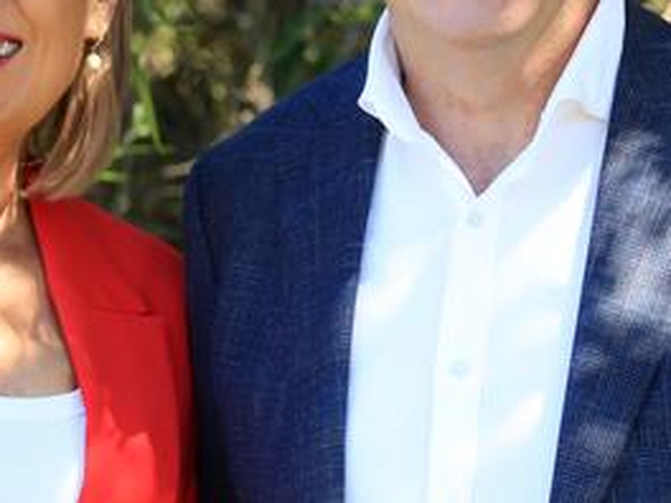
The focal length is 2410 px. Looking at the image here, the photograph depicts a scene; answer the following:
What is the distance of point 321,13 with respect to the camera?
14.2ft

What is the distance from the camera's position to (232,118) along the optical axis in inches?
180

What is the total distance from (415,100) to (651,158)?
0.31 metres

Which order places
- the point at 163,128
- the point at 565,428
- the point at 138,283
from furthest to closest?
1. the point at 163,128
2. the point at 138,283
3. the point at 565,428

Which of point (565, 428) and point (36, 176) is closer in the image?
point (565, 428)

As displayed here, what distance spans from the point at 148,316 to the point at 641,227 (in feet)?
2.17

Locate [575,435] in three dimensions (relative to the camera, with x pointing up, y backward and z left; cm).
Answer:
(-19, -246, -24)

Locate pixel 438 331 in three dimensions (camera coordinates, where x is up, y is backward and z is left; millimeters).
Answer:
(-86, -2590, -110)

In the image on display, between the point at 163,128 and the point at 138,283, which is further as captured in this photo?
the point at 163,128

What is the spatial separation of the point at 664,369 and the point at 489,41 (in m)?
0.41

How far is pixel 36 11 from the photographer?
276 centimetres

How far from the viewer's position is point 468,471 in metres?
2.51

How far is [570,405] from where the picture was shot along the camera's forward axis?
248 cm

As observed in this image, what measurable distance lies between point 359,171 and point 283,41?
5.44 feet

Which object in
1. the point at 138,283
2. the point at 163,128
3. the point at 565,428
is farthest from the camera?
the point at 163,128

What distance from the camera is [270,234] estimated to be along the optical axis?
2.81 meters

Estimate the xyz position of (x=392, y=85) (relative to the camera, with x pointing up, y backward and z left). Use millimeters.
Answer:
(189, -2738, -65)

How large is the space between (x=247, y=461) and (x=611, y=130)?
55 centimetres

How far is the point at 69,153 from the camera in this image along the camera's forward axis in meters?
2.96

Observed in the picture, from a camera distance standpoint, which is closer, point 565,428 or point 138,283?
point 565,428

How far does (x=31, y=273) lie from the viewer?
2.88 metres

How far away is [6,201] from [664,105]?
810 mm

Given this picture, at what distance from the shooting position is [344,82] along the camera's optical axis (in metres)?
2.89
